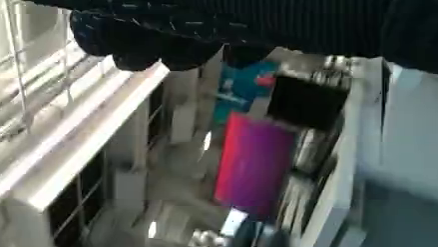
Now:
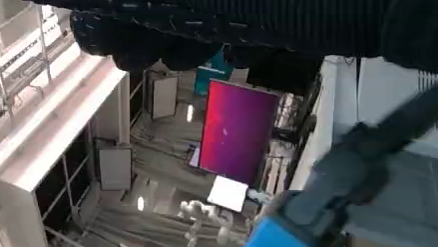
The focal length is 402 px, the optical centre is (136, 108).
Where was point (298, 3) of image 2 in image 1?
on the gripper
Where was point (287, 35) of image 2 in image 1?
on the gripper
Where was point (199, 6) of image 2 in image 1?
on the gripper
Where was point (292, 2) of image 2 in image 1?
on the gripper
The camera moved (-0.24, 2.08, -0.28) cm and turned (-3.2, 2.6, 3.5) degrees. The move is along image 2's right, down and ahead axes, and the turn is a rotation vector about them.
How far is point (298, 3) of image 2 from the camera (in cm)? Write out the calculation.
Same point in image 1: it moves with the camera, so can't triangulate
Estimated depth ≈ 6.3 cm
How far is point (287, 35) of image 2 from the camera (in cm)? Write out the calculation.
Same point in image 1: it moves with the camera, so can't triangulate
Estimated depth ≈ 6.7 cm
